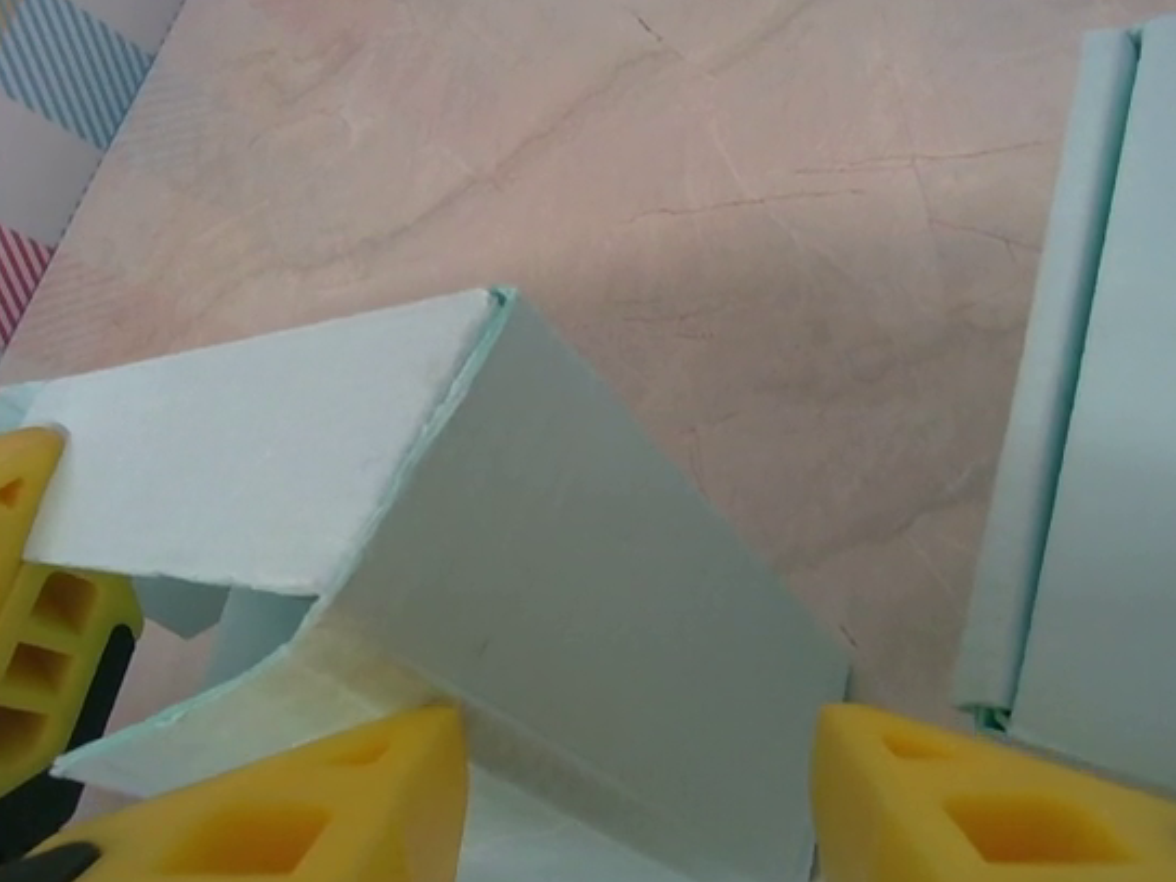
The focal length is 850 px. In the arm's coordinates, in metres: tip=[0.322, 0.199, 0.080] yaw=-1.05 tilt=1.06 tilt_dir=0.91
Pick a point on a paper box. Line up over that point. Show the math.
Paper box: pixel (588, 601)
Where the gripper would land: (873, 792)
Offset right in the image ≈ -0.006 m
Offset up in the image ≈ 0.017 m
Image right, in the arm's axes = (cos(yaw), sin(yaw)) = (cos(-1.05), sin(-1.05)) = (0.498, -0.867)
Image up, in the arm's axes = (-sin(yaw), cos(yaw)) = (0.867, 0.498)
Move = offset right * image right + offset up * image up = -0.006 * (0.498, -0.867) + 0.017 * (0.867, 0.498) = (0.012, 0.014) m
New position = tip + move = (0.322, 0.199) + (0.012, 0.014) = (0.334, 0.213) m
Distance to move = sqrt(0.012^2 + 0.014^2) = 0.018 m
Lined up already (within 0.02 m)? 0.018 < 0.02, so yes
